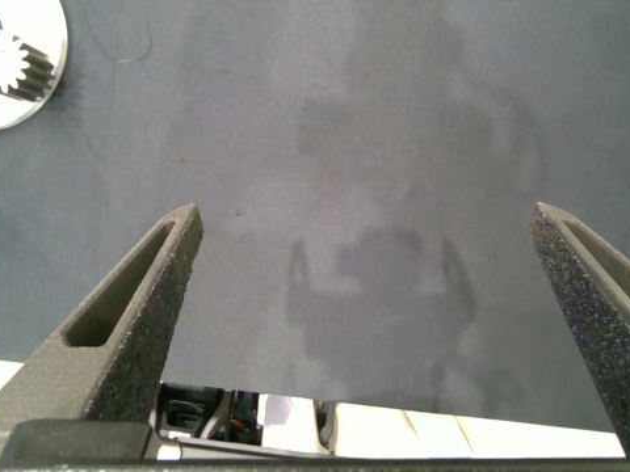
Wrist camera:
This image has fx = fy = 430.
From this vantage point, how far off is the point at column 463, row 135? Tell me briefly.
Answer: The point at column 463, row 135 has a depth from the camera of 0.293 metres.
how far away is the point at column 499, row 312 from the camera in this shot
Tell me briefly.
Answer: Looking through the camera, the point at column 499, row 312 is about 0.295 metres away.
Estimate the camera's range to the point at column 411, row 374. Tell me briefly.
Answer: From the viewpoint of this photo, the point at column 411, row 374 is 0.303 metres away.
